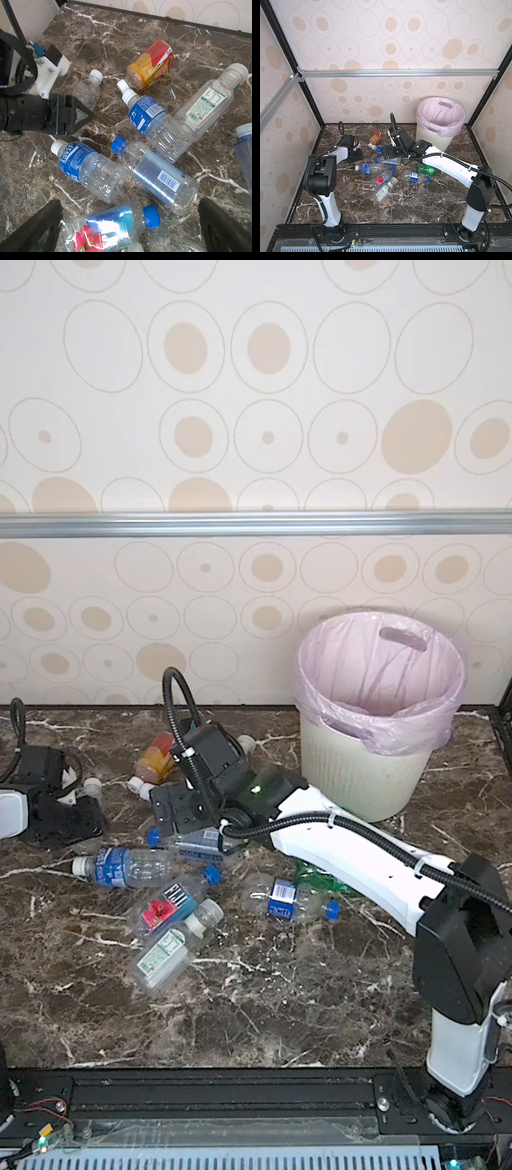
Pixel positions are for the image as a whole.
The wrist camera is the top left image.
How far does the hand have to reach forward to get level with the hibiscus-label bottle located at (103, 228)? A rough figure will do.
Around 7cm to go.
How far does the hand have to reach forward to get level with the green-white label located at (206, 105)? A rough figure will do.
Around 17cm to go.
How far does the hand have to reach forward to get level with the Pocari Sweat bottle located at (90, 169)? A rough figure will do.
Around 13cm to go.
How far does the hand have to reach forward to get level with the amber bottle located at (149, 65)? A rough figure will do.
Around 26cm to go.
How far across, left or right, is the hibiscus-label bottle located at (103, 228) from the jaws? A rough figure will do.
Estimate: 4cm to the left.
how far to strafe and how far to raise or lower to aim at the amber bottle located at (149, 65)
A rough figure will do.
Needs 4cm to the right and 6cm up to point at the amber bottle located at (149, 65).
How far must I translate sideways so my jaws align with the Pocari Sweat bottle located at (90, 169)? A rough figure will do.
Estimate: 7cm to the left.
